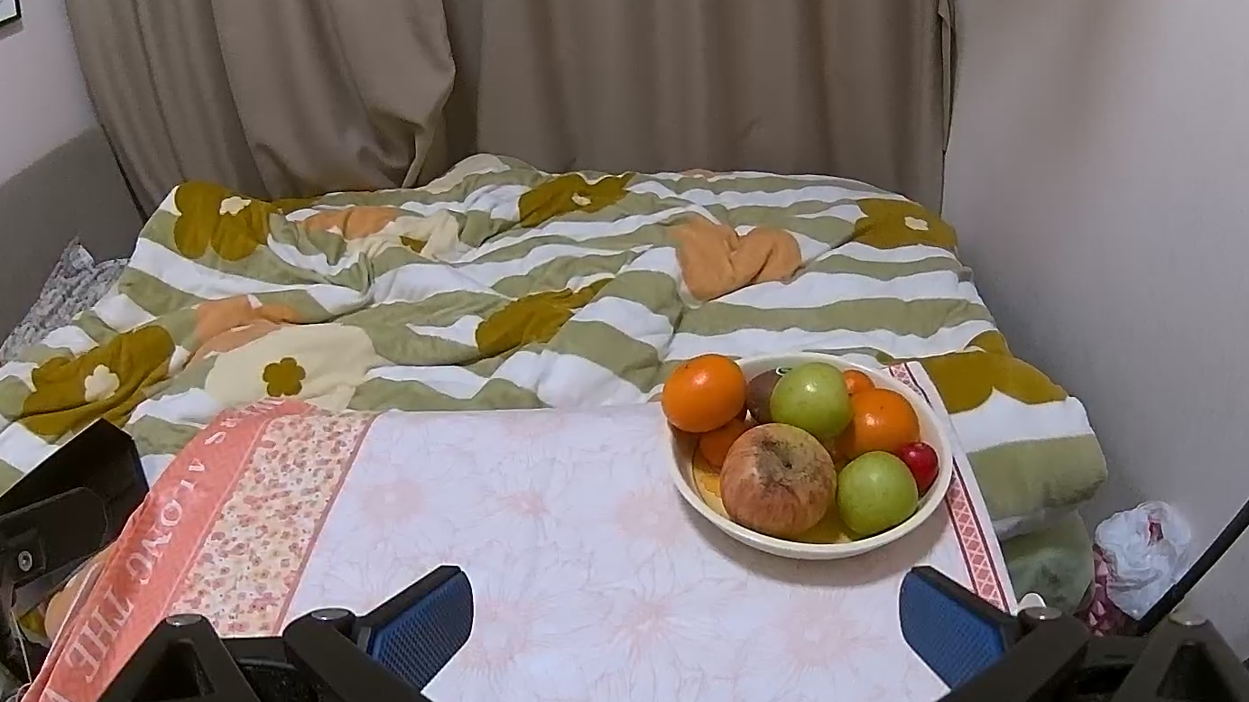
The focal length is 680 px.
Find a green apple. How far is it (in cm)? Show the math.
Pixel: (874, 487)
Edge pixels: (839, 510), (911, 474)
Size in the image = √((911 − 839)² + (510 − 474)²) = 80 px
Real size ≈ 5.0 cm
Depth = focal length × real size / size in the image = 680 × 5.0 / 80 = 42.5 cm
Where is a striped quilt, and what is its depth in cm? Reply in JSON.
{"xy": [503, 283], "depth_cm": 107.3}
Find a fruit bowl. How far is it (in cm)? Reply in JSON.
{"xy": [814, 544], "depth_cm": 38.0}
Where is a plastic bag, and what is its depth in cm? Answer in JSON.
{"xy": [1145, 544], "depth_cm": 70.5}
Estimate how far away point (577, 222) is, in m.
1.220
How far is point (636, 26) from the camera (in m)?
1.305
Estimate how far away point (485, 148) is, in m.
1.461
